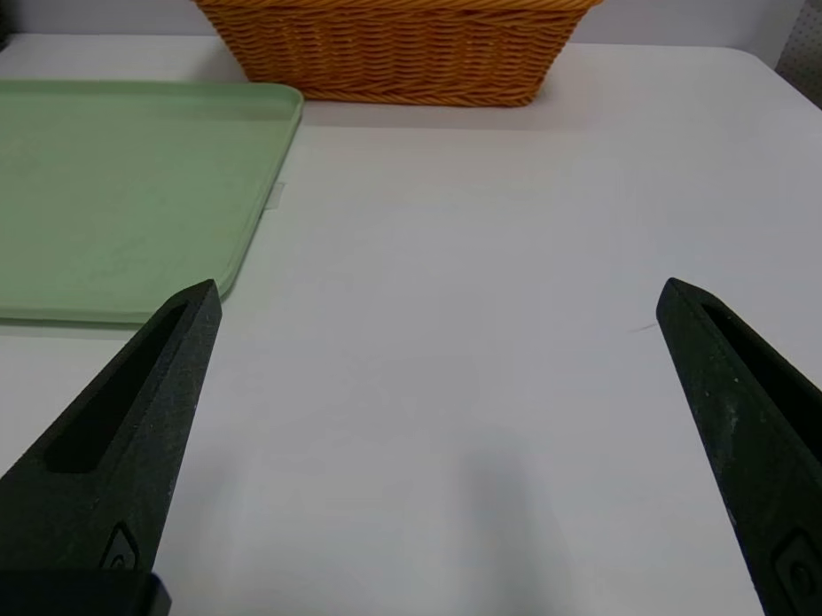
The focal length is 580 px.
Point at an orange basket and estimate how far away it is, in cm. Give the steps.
Pixel: (396, 51)
Edges: (232, 53), (558, 53)
Apparent size = 558 - 232 = 326 px
True size ≈ 23.8 cm
Depth = focal length × true size / apparent size = 580 × 23.8 / 326 = 42.3 cm
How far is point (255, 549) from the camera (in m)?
0.189
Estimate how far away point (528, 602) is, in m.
0.176
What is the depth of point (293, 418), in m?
0.228
